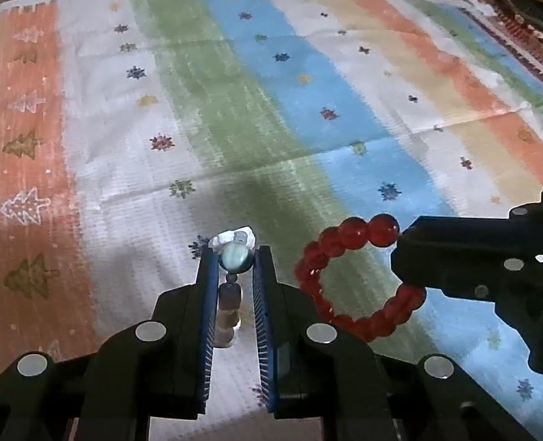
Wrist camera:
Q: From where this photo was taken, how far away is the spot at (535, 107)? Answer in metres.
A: 0.585 m
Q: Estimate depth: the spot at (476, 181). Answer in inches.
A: 16.1 in
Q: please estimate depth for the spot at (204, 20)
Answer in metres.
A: 0.482 m
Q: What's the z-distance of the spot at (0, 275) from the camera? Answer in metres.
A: 0.226 m
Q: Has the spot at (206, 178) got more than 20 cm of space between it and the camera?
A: Yes
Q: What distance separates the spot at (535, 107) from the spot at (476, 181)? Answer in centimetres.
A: 35.7 cm
